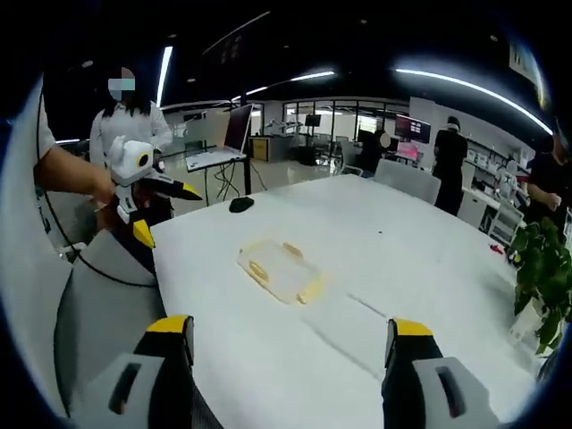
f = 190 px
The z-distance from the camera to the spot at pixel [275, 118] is 5.265 meters.
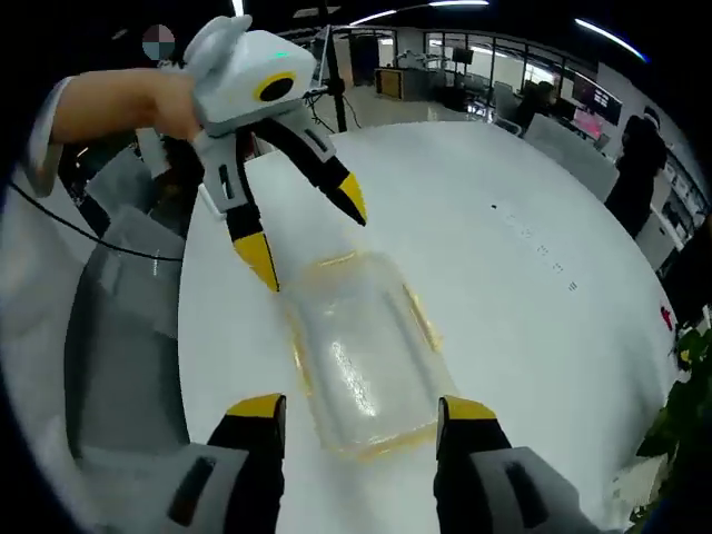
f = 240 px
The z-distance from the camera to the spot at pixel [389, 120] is 2.497 meters.
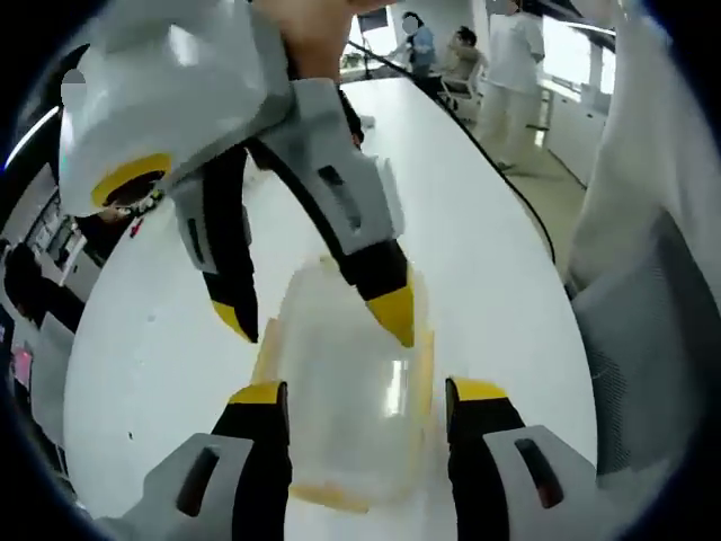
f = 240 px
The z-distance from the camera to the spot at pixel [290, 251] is 0.313 meters.
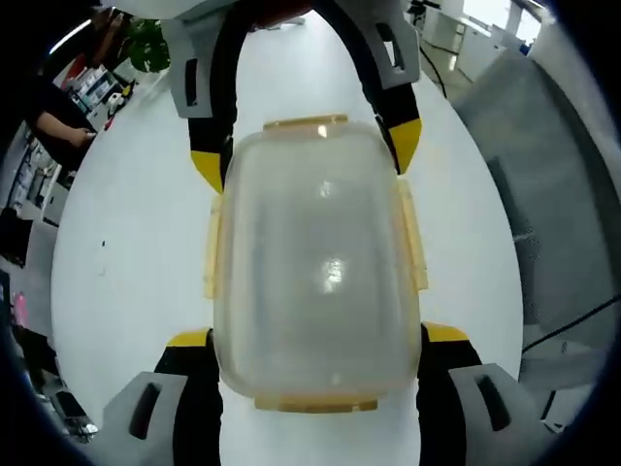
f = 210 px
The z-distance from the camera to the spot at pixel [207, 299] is 0.169 meters.
